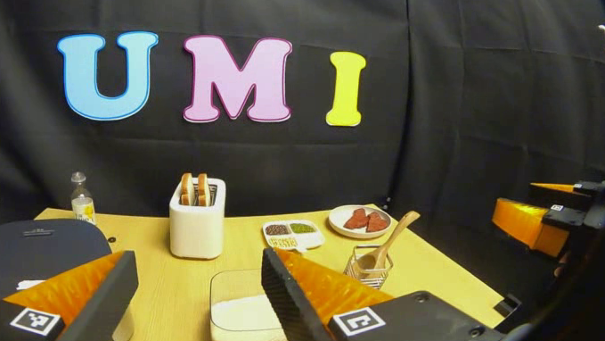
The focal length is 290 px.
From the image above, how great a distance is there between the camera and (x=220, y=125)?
0.837m

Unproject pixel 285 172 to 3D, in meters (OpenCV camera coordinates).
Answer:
(-0.056, 0.008, 0.953)

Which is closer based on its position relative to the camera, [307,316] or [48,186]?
[307,316]

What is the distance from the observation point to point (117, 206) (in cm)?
77.1

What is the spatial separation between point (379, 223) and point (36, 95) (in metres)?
1.190

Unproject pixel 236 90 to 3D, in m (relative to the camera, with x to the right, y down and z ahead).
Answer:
(-0.196, -0.277, 0.825)

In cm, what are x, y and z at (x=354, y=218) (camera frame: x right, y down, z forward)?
(17.2, 17.3, 89.9)

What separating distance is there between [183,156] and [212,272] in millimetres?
427

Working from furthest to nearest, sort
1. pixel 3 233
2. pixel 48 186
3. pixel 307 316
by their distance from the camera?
pixel 48 186 > pixel 3 233 > pixel 307 316

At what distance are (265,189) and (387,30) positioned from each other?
0.801 m

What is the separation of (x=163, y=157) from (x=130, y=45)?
1.373 feet

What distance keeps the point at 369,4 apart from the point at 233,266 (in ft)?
3.490

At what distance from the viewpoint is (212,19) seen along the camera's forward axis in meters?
0.727

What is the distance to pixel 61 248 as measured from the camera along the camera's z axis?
0.291m

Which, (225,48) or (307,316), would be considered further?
(225,48)

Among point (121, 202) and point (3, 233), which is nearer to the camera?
point (3, 233)

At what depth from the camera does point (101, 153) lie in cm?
71.5

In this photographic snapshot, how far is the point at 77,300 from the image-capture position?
0.247 ft

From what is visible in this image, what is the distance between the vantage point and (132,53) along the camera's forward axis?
67.7cm

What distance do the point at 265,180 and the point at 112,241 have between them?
519 millimetres

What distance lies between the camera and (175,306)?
0.458 meters

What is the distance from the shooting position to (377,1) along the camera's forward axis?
0.906 meters

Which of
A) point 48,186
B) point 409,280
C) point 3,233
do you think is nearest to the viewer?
point 3,233
